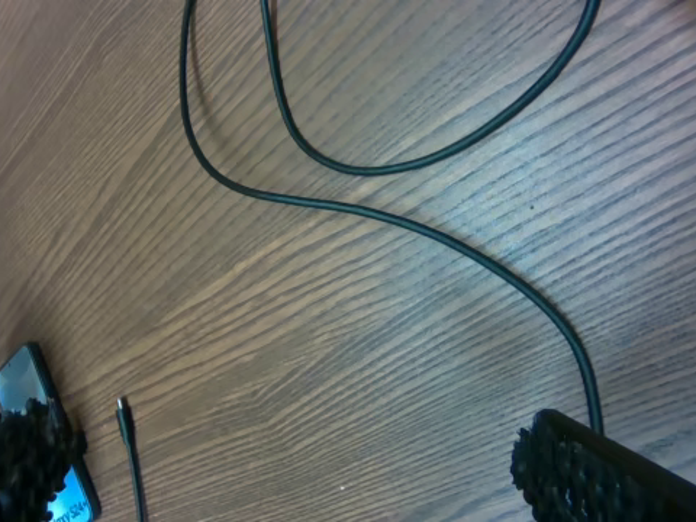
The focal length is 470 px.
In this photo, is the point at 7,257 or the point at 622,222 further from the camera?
the point at 7,257

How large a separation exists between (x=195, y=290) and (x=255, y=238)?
60 millimetres

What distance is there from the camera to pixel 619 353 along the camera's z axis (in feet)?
0.669

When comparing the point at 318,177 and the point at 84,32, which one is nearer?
the point at 318,177

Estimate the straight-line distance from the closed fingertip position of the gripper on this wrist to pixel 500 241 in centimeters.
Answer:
15.7

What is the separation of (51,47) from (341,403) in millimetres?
371

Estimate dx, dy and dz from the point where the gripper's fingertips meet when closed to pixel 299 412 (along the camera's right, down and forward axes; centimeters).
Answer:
(-1.9, 5.3, 17.5)

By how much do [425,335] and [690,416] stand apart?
0.106m

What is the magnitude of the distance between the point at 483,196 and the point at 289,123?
0.381ft

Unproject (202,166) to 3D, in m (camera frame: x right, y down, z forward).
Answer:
(-0.094, -0.061, 0.294)

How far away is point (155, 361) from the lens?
1.044ft

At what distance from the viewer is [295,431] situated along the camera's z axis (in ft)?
0.887

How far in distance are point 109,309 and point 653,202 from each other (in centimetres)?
33.8

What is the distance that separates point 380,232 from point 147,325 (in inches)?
7.30

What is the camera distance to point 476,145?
226 mm

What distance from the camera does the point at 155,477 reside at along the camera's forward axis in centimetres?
32.1

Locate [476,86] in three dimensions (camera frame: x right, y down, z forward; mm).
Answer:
(59, -82, 226)

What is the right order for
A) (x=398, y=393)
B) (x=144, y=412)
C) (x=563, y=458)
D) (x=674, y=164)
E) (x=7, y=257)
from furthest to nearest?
(x=7, y=257) > (x=144, y=412) > (x=398, y=393) > (x=674, y=164) > (x=563, y=458)

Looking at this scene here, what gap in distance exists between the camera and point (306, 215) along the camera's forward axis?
0.870ft

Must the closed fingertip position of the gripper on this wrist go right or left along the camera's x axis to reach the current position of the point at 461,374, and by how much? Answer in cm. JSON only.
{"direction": "right", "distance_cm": 6.3}

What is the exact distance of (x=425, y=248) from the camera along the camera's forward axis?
0.779ft

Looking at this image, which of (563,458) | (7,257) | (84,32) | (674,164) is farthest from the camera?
(7,257)

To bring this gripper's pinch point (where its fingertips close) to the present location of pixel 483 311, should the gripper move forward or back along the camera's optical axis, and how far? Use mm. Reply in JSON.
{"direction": "forward", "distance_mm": 132}

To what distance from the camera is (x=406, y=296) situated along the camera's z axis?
0.242 m

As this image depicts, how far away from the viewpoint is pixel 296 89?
0.877 ft

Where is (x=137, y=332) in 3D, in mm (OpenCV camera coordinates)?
(-152, 52, 326)

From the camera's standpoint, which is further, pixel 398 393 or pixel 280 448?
pixel 280 448
